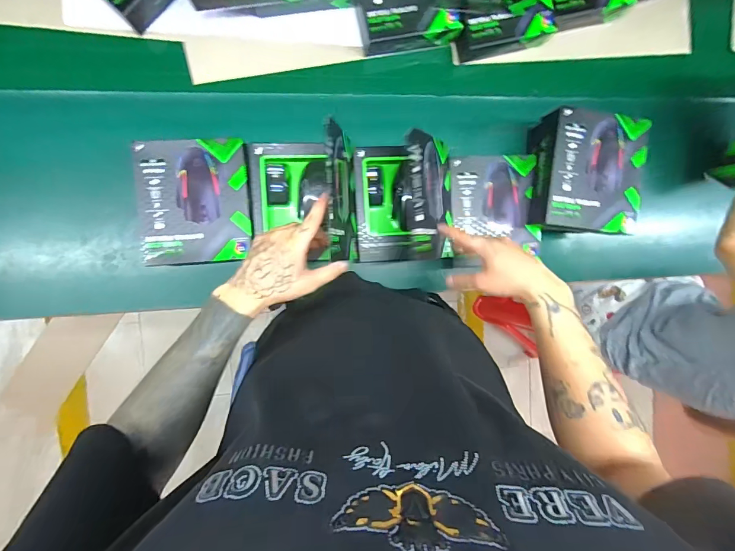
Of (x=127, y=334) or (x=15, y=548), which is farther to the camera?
(x=127, y=334)

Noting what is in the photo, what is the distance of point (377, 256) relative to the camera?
583mm

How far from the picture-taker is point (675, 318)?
759mm

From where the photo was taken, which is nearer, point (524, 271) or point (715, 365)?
point (524, 271)

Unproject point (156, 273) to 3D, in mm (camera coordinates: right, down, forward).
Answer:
(-347, -3, 593)

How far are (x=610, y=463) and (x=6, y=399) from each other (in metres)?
1.662

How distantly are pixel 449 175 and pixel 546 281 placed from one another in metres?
0.241

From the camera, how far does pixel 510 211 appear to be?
0.607 metres

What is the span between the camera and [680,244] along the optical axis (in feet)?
2.233

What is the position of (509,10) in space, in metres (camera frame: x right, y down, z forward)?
(0.224, -0.418, 0.567)

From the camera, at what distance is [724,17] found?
70.1 cm

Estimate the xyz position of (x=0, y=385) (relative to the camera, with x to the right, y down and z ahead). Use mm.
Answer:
(-1203, 361, 1181)

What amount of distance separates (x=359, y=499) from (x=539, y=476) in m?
0.106

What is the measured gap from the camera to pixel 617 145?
0.561 m

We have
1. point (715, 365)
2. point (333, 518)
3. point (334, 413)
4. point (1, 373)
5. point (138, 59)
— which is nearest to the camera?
point (333, 518)

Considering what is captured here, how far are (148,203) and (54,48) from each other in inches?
16.56

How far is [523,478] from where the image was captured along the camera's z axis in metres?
0.209

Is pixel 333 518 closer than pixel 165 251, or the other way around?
pixel 333 518

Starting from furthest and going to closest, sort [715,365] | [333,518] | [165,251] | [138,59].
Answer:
[138,59] > [715,365] > [165,251] > [333,518]

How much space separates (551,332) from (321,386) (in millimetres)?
276

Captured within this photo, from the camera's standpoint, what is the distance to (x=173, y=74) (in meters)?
0.789

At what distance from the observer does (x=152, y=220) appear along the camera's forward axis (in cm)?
53.0

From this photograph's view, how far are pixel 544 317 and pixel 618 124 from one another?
1.216 feet
